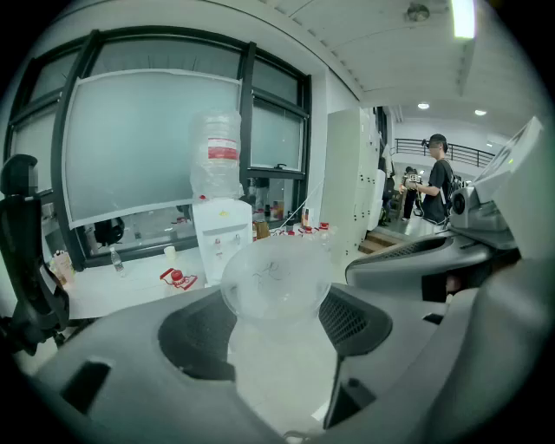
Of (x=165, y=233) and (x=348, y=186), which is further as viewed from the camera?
(x=348, y=186)

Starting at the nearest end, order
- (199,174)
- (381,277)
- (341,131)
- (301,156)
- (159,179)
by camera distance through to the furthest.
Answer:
(381,277)
(199,174)
(159,179)
(341,131)
(301,156)

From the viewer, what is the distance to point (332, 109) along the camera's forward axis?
4.311 ft

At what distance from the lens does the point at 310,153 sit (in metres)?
1.61

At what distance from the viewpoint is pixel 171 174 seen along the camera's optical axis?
85.2 cm

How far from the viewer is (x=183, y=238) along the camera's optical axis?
3.394ft

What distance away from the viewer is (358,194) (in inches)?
51.16

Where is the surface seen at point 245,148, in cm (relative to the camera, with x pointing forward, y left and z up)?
(111.5, 29.8, 66.9)

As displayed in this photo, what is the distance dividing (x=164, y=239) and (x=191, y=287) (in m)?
0.75

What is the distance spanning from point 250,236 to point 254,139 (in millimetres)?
1021

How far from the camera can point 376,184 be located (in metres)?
1.72

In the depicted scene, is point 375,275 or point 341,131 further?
point 341,131

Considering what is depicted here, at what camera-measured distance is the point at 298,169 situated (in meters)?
1.68

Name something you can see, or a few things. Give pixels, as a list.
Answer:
- person (435,178)
- clear plastic cup (276,290)

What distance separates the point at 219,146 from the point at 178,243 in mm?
895

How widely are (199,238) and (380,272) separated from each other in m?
0.67

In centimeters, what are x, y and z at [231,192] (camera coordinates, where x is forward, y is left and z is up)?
(69.8, 25.5, 15.8)

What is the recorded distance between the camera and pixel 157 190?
2.662 feet
